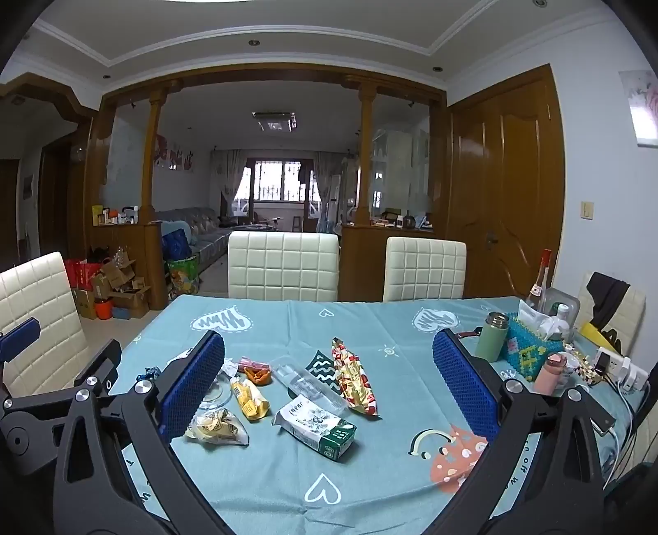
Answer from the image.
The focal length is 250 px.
Pixel (124, 259) appears at a camera distance of one hundred eighty-four centimetres.
As for pixel (183, 173) and pixel (176, 241), the farther away is pixel (183, 173).
Pixel (341, 198) has a depth from the camera of five hundred twenty-eight centimetres.
The camera is separated from pixel (396, 129) by two hundred seventy-eight centimetres.
The distance of pixel (176, 241) from pixel (463, 140) is about three hundred thirteen centimetres.
Pixel (424, 352) sits fifty-four centimetres from the camera.
